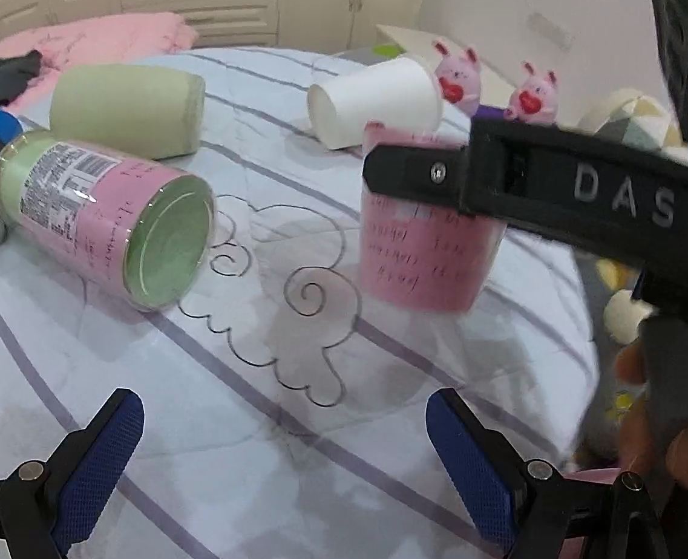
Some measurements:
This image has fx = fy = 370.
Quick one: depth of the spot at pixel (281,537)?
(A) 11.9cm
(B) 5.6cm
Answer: (A)
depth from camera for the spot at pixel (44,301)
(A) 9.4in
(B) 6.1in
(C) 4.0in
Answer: (B)
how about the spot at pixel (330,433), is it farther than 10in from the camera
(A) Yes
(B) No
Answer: (B)
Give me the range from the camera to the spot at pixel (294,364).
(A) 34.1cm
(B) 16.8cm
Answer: (B)
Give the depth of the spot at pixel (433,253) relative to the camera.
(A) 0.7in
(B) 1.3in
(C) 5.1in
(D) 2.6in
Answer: (C)
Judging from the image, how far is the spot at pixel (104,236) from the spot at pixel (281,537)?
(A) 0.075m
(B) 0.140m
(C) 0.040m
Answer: (B)
